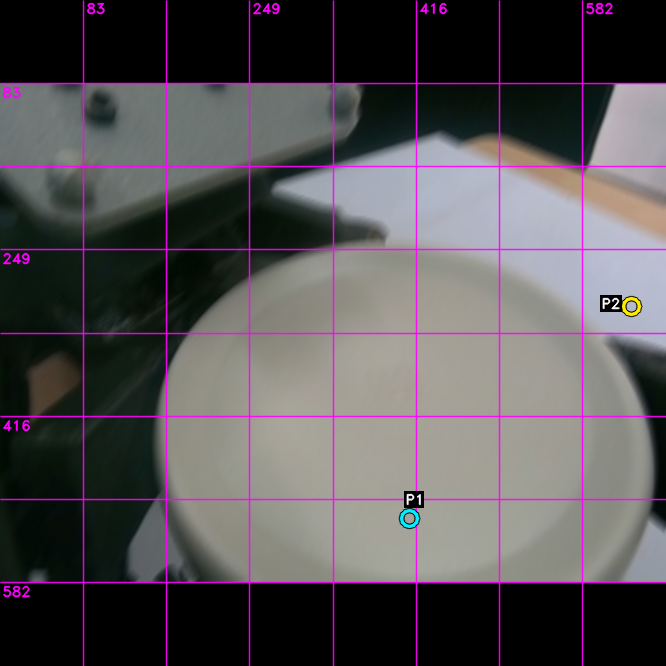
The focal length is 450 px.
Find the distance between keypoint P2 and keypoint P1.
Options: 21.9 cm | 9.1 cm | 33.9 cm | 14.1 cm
33.9 cm
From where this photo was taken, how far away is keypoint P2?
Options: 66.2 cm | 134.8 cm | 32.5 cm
32.5 cm
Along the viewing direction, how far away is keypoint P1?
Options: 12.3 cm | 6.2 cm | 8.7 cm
6.2 cm
